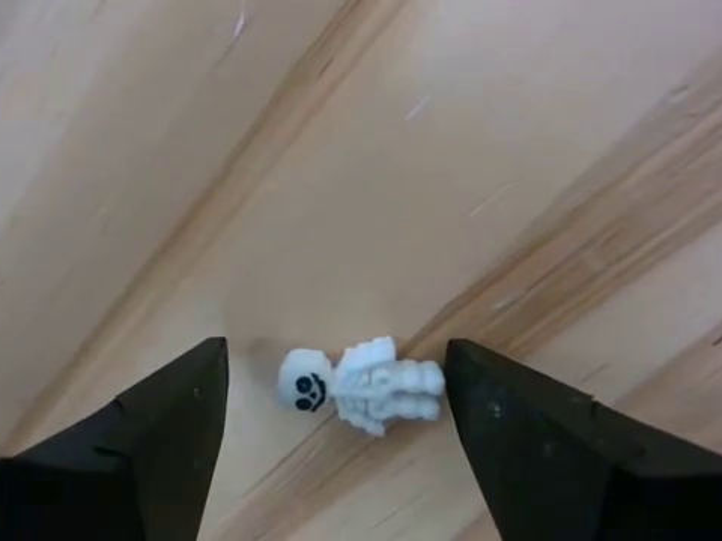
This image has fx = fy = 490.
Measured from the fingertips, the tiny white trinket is 1.2 cm away.
